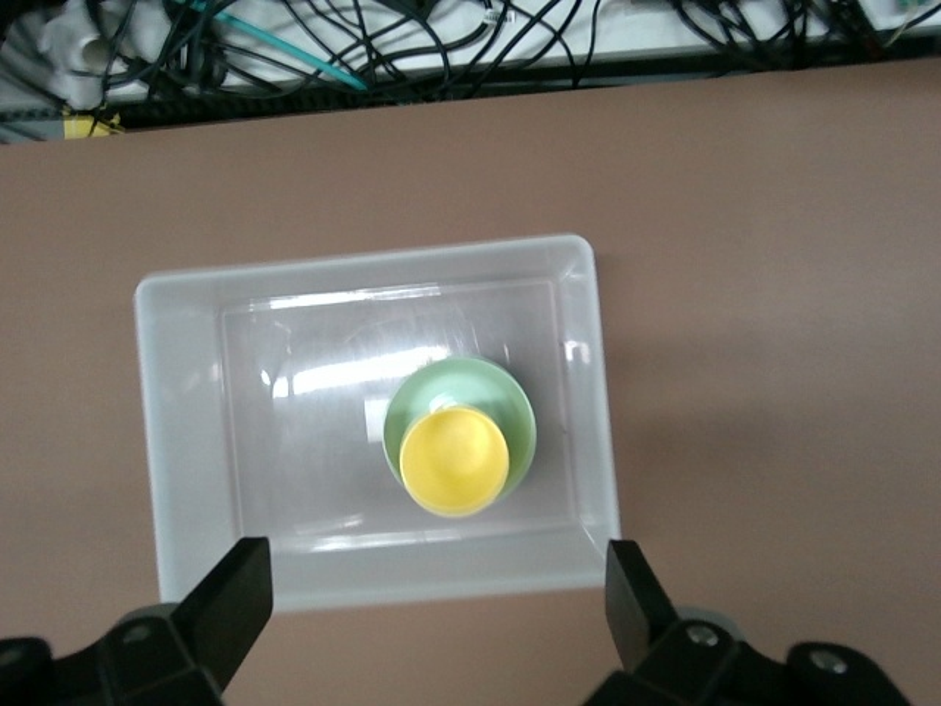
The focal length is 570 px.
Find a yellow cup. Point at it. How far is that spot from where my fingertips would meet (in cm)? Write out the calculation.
Where the fingertips would meet: at (439, 574), depth ≈ 16.4 cm
Yellow cup: at (456, 455), depth ≈ 39.5 cm
Ahead = object depth − fingertip depth = 39.5 − 16.4 = 23.1 cm
Right of the fingertips ≈ -0.3 cm
Down from the fingertips ≈ 0.4 cm
Total distance = √(ahead² + right² + down²) = √(23.1² + (-0.3)² + 0.4²) = 23.1 cm
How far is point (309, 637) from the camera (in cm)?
48.6
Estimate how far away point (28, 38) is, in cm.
49.8
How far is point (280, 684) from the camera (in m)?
0.485
